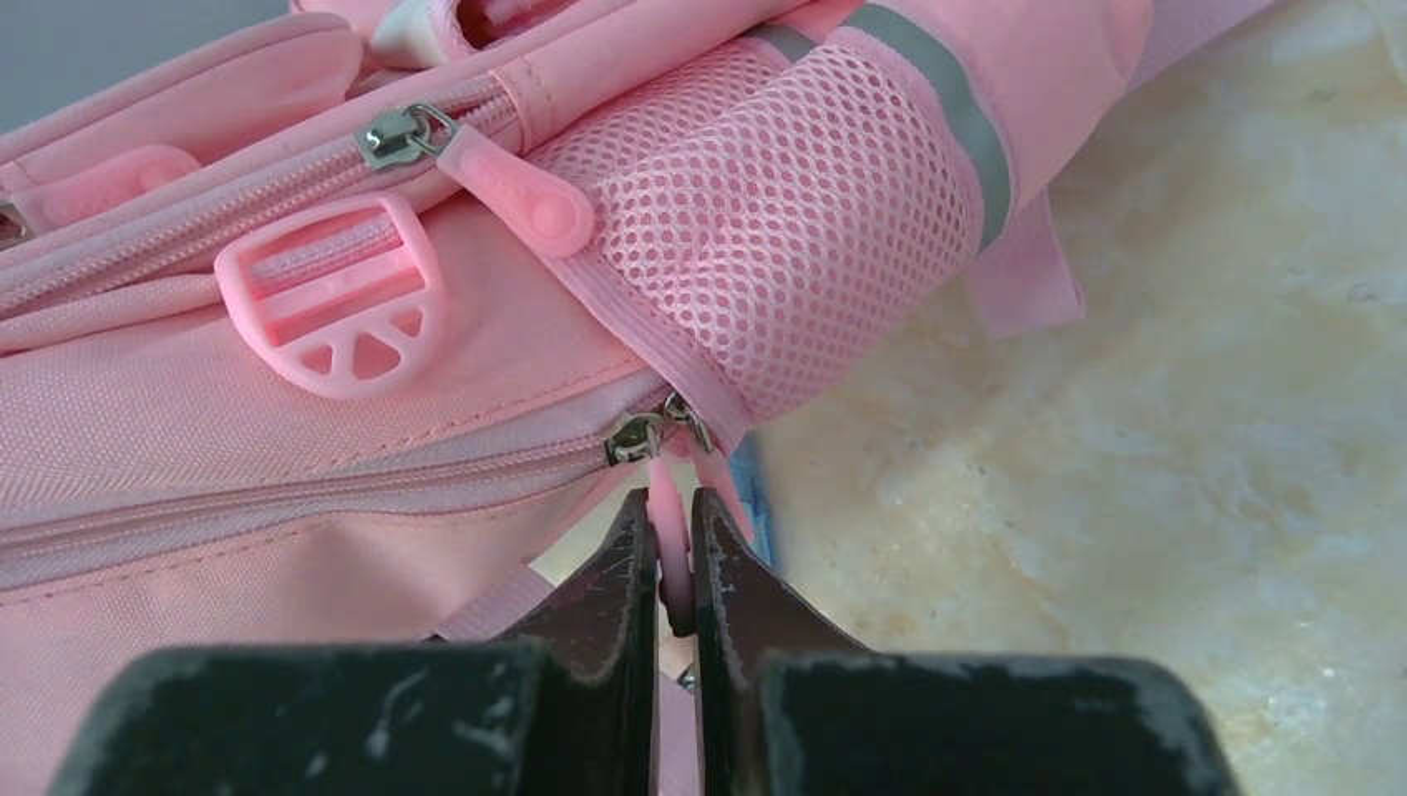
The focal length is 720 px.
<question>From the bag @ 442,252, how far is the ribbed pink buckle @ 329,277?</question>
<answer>2.0 cm</answer>
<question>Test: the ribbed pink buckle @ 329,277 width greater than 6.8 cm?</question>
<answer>no</answer>
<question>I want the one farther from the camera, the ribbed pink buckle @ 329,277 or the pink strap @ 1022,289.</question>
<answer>the pink strap</answer>
